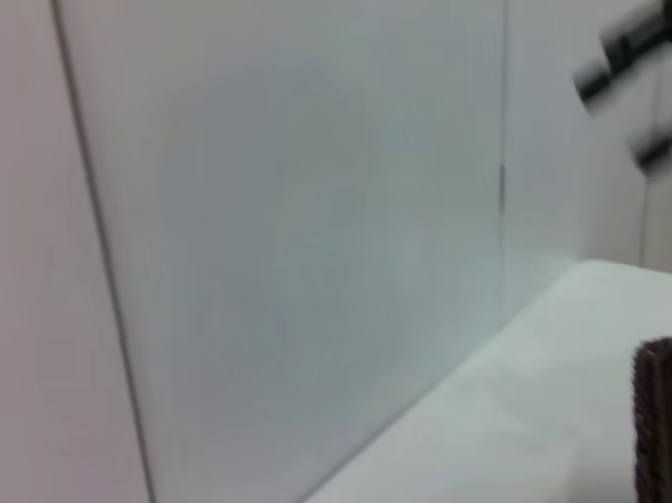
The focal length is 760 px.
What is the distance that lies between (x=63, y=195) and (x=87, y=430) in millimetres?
115

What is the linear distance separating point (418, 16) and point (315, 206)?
0.156 meters

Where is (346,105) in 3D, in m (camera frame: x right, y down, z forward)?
(0.007, -0.093, 0.486)

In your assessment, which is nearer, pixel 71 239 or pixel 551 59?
pixel 71 239

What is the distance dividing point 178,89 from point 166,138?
2.4 cm

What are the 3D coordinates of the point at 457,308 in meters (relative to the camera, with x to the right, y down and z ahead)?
(0.109, 0.051, 0.687)

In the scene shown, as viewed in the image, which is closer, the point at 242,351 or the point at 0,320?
the point at 0,320

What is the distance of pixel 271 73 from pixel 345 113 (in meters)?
0.078

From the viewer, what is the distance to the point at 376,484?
23.05 inches

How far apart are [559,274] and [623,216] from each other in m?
0.191

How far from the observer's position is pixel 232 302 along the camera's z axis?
44.1 centimetres

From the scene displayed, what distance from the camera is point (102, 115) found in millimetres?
338

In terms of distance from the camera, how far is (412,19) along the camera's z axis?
52.1cm

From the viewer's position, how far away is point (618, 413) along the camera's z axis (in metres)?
0.664

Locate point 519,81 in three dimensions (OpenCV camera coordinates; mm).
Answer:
(162, -151, 676)

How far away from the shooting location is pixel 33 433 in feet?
1.141

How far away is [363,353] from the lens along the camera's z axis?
22.61 inches

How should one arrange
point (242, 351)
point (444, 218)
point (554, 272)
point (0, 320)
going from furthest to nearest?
point (554, 272) → point (444, 218) → point (242, 351) → point (0, 320)

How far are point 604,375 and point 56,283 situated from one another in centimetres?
54.1

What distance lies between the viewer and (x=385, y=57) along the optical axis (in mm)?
509

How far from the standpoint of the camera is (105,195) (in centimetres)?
34.7

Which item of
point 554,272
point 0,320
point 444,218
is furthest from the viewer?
point 554,272

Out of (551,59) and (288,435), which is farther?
(551,59)
